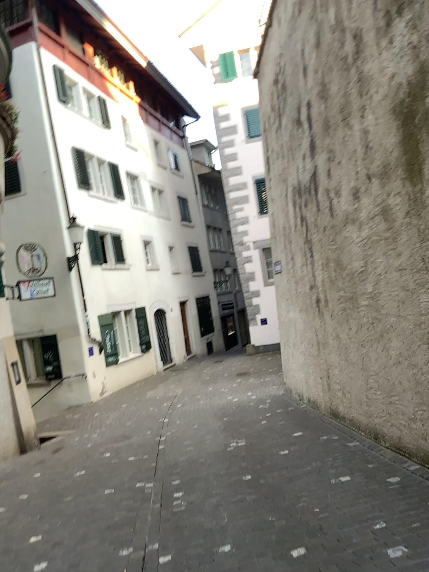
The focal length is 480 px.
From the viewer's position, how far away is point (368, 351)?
4.64 meters

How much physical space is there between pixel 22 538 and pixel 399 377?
3.42 metres

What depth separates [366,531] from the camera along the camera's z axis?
2.89 metres

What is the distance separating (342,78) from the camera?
4.85 metres

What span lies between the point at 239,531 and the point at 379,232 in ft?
8.73

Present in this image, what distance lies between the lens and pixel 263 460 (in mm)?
4844

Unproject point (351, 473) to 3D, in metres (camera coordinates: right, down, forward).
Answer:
(1.15, 1.63, 4.00)

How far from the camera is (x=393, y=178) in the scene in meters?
3.88

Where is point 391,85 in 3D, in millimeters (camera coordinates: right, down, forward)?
(1401, -1538, 3758)

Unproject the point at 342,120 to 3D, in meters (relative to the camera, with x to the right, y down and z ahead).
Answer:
(1.34, -1.66, 4.95)

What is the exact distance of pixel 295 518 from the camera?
332 cm

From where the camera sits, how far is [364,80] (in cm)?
430

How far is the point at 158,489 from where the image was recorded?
452 centimetres

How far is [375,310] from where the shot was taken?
4.43 metres
